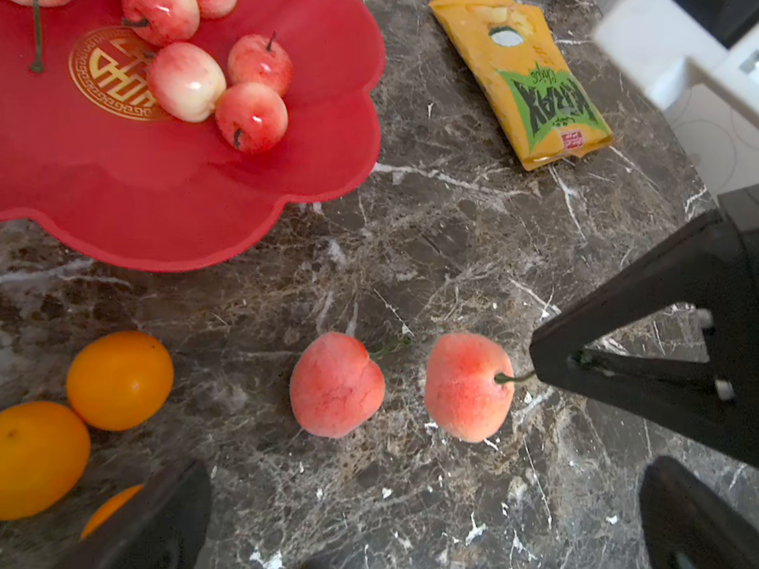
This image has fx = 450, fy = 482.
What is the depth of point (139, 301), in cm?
19.9
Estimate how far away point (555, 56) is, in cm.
47.3
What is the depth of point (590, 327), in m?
0.157
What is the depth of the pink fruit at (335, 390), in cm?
18.3
